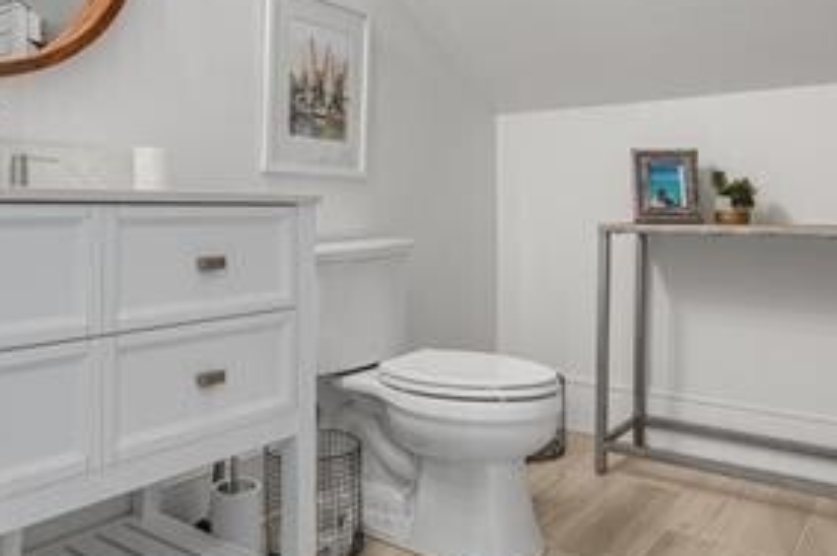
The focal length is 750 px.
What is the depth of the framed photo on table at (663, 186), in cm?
234.0
